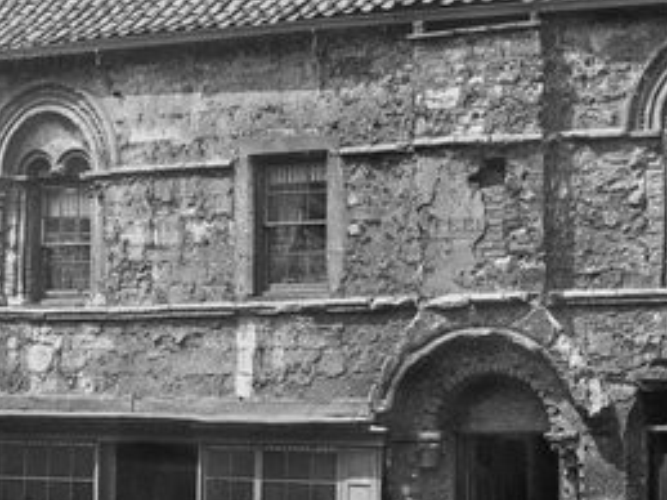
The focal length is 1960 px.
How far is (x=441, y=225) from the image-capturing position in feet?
68.1

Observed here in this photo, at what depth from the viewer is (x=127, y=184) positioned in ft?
75.1

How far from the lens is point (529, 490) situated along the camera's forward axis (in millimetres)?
21942

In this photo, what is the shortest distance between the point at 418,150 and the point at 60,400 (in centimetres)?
539

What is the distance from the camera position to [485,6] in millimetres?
20391

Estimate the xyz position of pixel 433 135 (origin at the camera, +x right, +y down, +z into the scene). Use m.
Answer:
(1.07, -1.22, 20.77)

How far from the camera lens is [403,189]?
21.1m

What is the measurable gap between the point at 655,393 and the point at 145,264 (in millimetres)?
6317

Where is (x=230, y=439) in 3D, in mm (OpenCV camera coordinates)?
(-1155, 2122, 21914)

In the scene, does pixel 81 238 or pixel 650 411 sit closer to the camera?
pixel 650 411

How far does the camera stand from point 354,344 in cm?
2130

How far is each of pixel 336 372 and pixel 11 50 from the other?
5.57 meters

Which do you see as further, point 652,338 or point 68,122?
point 68,122

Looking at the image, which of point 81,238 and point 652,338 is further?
point 81,238

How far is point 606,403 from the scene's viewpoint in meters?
19.8

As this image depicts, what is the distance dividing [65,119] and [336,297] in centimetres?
431

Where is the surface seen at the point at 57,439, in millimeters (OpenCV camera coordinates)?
(-3235, 2222, 22951)

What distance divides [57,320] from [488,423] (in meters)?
5.53

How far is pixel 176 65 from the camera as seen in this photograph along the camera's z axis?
22.6m

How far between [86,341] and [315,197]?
3.35 metres

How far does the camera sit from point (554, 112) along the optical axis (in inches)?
802
